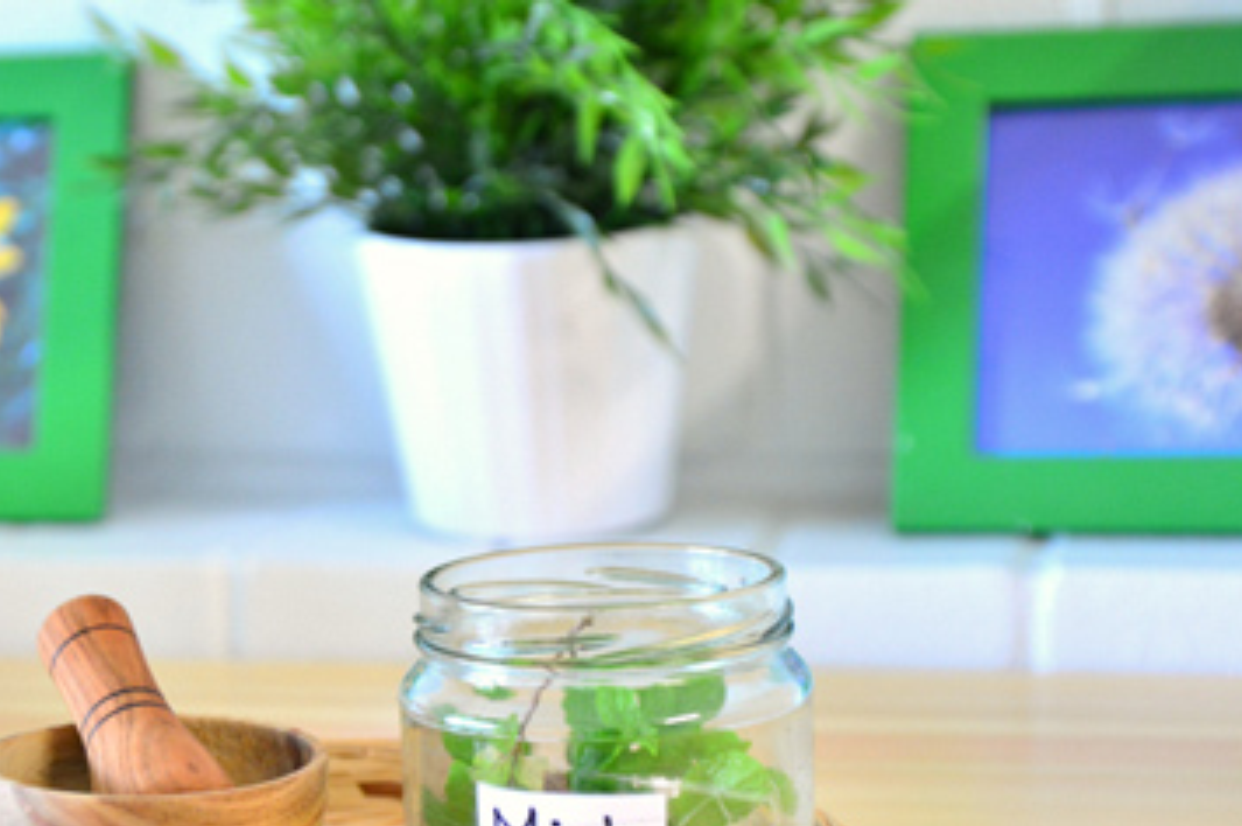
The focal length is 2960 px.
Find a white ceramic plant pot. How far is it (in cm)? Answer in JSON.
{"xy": [530, 379], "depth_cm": 111.9}
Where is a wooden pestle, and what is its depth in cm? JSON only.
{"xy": [120, 705], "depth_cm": 71.9}
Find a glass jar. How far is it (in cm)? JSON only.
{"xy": [607, 754], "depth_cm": 69.4}
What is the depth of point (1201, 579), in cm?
105.7
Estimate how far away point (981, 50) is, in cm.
116.1
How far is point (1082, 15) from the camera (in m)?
1.17
